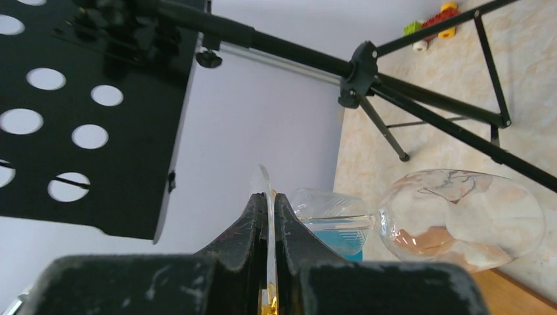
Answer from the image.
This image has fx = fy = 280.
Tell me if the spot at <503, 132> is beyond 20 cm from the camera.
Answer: Yes
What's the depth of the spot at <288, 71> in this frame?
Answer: 89 cm
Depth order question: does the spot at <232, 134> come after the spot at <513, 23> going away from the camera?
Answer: Yes
